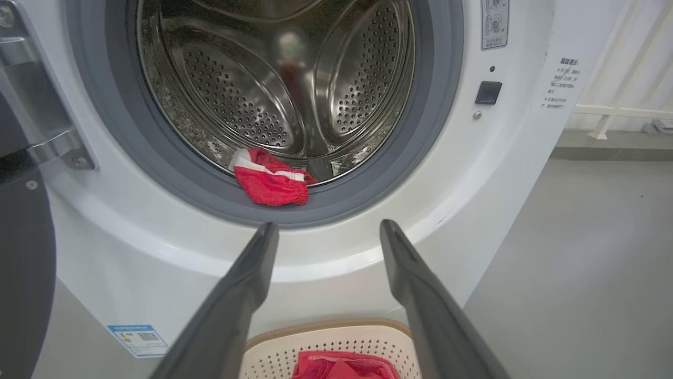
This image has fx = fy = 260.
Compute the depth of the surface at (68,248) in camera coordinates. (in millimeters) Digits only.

272

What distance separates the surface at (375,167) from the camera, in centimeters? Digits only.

30.1

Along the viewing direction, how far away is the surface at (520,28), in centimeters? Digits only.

21.3

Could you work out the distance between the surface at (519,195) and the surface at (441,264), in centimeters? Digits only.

13.7

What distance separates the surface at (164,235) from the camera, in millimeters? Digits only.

293

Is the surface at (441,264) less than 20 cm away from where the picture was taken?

No.

